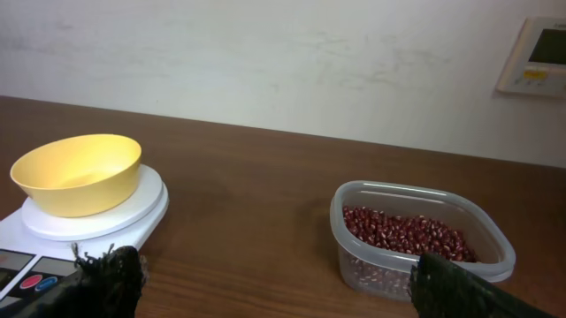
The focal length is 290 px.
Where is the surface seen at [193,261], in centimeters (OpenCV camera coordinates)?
(-9.4, 11.0, 30.8)

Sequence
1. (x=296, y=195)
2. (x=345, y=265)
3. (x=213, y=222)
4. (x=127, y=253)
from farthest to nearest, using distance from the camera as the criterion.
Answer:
(x=296, y=195) > (x=213, y=222) > (x=345, y=265) > (x=127, y=253)

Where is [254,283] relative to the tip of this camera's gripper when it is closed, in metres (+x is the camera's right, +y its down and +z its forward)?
(-0.026, 0.092, 0.194)

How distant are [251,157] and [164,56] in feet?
0.966

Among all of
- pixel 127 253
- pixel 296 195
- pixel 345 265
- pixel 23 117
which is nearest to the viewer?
pixel 127 253

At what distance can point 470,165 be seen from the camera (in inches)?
22.09

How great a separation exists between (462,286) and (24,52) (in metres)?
0.876

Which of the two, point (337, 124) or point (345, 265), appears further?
point (337, 124)

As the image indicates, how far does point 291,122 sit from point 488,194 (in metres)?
0.383

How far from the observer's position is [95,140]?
1.177 ft

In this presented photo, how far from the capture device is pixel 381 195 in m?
0.332

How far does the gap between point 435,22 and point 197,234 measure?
523 millimetres

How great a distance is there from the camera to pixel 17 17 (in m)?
0.600

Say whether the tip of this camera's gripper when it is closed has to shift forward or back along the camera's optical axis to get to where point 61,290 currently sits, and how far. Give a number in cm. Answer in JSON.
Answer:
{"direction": "back", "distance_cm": 3.1}

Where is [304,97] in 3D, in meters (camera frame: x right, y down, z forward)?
(0.050, -0.126, 0.596)

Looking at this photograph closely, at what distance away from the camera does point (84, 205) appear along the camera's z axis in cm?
28.3

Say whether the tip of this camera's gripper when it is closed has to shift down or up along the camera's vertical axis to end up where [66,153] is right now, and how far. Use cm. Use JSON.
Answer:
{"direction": "up", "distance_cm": 4.1}

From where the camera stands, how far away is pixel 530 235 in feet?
1.282

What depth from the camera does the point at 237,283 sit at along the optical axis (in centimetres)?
28.8

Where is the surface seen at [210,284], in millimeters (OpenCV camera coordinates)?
(-70, 126, 284)

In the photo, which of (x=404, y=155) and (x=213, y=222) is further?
(x=404, y=155)

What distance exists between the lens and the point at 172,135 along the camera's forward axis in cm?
57.5

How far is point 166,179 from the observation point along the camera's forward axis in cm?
43.9

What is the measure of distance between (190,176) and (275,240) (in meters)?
0.187

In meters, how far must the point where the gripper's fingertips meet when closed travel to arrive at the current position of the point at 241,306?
0.204

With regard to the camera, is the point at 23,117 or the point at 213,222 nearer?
the point at 213,222

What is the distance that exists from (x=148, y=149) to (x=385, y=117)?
0.466m
